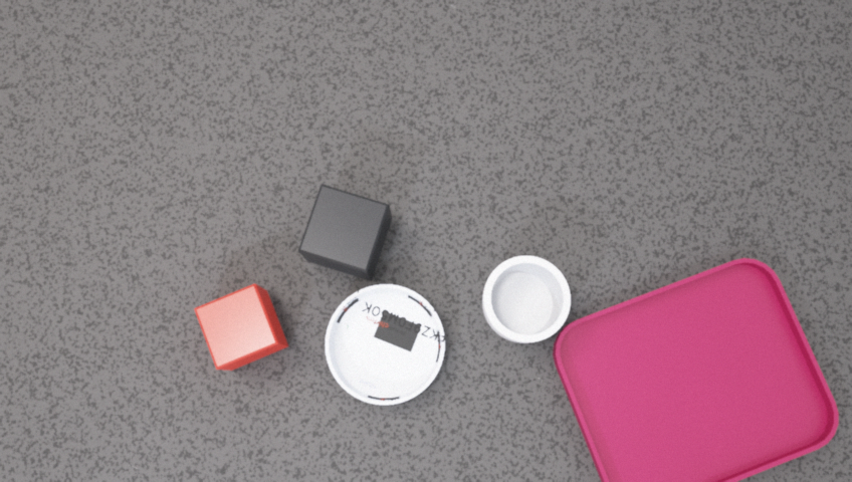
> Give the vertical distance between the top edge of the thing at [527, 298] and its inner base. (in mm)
32
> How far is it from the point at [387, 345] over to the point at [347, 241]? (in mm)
77
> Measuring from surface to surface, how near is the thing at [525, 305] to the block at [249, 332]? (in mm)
127
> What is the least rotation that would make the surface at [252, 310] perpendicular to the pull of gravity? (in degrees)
0
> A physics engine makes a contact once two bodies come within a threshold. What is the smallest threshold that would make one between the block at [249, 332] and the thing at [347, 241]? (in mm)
33
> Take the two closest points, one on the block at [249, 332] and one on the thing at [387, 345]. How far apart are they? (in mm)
26
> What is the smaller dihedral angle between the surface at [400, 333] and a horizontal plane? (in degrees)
0
